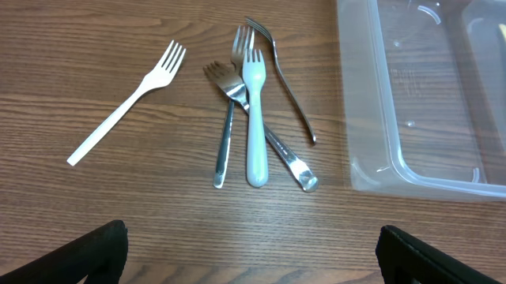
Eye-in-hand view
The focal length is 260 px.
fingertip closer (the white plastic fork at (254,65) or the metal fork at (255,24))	The white plastic fork.
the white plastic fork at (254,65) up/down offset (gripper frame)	Up: 23 mm.
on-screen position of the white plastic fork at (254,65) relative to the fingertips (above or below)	Above.
